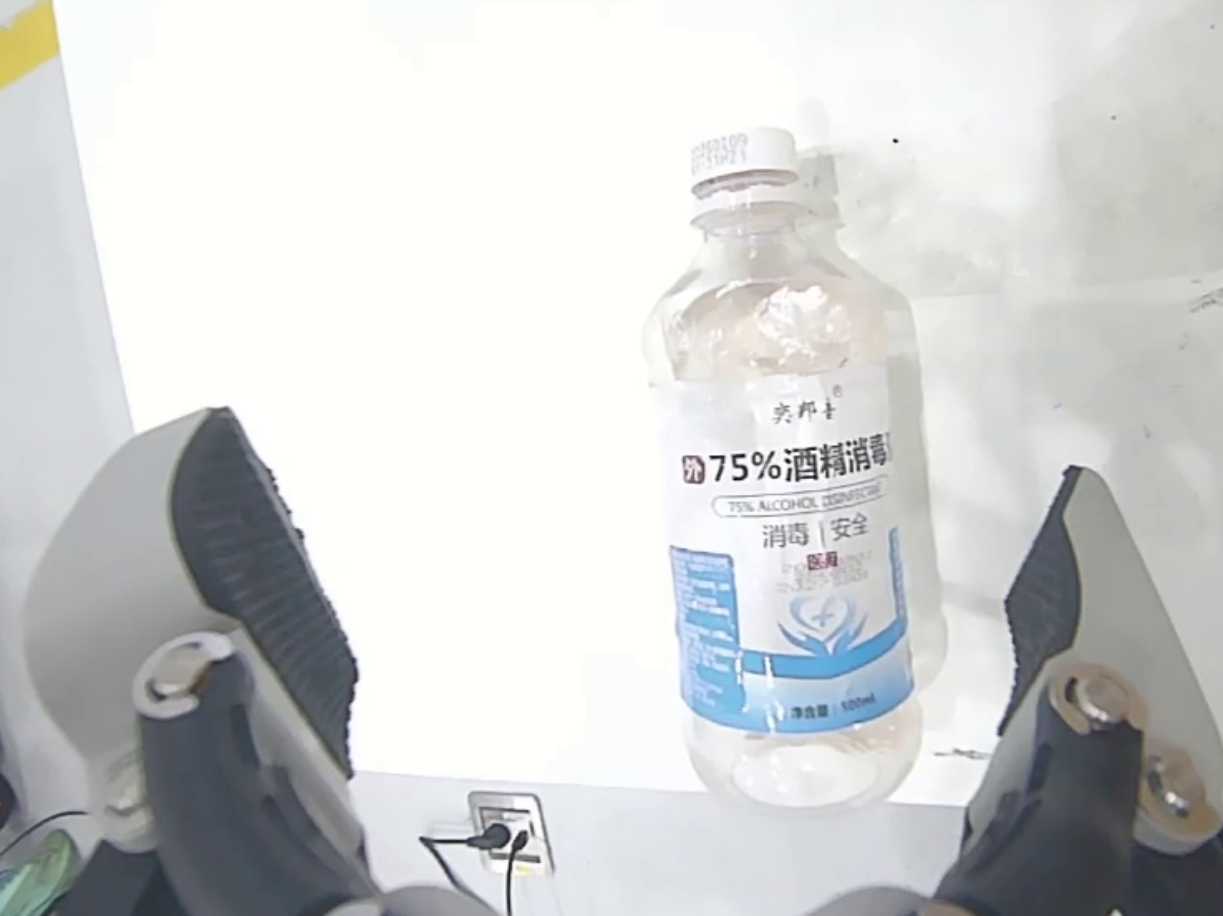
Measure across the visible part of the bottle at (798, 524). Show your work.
Physical size: about 17.4 cm
Edges: (758, 128), (827, 807)
Apparent size = sqrt((827 - 758)^2 + (807 - 128)^2) = 682 px
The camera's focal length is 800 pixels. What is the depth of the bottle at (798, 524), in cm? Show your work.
Distance = focal length * physical size / apparent size = 800 * 17.4 / 682 = 20.4 cm
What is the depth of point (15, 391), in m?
1.315
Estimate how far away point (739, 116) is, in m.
0.242
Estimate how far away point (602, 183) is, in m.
0.262
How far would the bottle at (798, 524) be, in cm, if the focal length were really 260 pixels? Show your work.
Distance = focal length * physical size / apparent size = 260 * 17.4 / 682 = 6.6 cm
